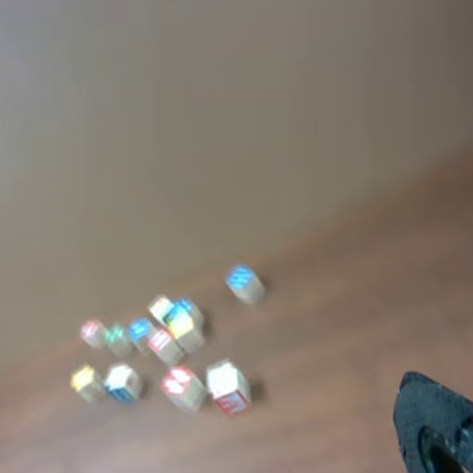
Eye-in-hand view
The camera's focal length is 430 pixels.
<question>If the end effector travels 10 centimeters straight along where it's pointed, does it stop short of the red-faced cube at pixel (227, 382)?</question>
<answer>yes</answer>
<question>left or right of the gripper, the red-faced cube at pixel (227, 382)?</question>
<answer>right</answer>
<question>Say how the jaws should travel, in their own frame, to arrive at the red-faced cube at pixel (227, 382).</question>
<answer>3.5 centimeters right, 23.7 centimeters down, 25.1 centimeters forward</answer>
